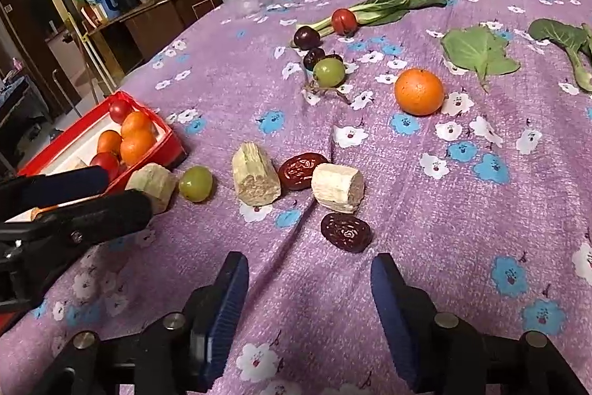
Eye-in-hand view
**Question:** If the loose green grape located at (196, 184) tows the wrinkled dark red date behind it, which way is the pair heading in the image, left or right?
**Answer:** Left

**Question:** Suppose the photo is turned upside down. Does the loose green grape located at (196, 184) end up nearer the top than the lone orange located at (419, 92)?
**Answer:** Yes

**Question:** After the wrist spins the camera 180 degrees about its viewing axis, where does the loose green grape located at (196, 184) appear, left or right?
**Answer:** Right

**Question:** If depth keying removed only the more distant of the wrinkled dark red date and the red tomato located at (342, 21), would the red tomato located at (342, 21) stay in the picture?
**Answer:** No

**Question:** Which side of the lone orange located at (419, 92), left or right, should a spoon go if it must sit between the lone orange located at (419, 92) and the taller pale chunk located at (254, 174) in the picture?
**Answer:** Left

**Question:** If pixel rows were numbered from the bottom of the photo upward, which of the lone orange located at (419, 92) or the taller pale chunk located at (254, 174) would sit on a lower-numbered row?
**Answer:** The taller pale chunk

